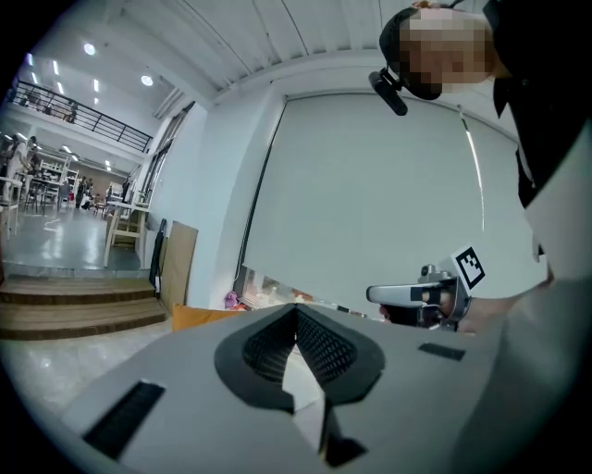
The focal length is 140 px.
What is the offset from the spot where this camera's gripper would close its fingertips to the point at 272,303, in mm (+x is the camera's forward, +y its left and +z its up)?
(1191, 237, -617)

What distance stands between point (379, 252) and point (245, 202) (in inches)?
42.41

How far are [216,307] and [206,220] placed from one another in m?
0.755

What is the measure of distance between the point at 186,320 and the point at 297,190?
1064 mm

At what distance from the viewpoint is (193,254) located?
1103 millimetres

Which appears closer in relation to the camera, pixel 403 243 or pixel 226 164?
pixel 403 243

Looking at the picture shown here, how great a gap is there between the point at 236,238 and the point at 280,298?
2.309 ft

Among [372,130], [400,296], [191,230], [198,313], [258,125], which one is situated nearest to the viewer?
[400,296]

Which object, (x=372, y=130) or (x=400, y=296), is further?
(x=372, y=130)

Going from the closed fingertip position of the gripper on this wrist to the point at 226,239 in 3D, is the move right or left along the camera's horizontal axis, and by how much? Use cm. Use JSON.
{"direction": "left", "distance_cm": 55.3}

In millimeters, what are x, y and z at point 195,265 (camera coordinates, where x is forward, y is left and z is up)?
(1076, 887, -262)

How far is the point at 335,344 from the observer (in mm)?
65

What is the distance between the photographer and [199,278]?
1.040 m

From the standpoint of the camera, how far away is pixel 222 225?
97.6 cm

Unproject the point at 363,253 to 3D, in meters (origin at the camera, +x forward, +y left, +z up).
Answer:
(0.806, -0.421, -0.107)

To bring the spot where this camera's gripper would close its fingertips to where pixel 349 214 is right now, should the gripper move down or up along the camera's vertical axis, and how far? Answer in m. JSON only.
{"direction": "up", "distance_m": 0.193}

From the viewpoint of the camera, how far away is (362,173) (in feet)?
2.794

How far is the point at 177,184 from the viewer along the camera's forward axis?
4.795 ft

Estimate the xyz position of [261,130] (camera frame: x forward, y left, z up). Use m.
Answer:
(1.066, 0.307, 0.944)

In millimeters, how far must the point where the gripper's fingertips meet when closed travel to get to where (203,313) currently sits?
744

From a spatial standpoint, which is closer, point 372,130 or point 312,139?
point 372,130

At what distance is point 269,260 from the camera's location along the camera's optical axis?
3.541 ft

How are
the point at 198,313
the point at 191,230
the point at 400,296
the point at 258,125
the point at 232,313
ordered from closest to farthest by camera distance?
the point at 400,296 < the point at 198,313 < the point at 232,313 < the point at 258,125 < the point at 191,230

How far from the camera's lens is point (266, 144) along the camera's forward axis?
1180 mm

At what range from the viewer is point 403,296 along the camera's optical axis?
0.155 meters

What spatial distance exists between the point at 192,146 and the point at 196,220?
48.17 inches

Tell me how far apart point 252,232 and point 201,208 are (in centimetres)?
53.8
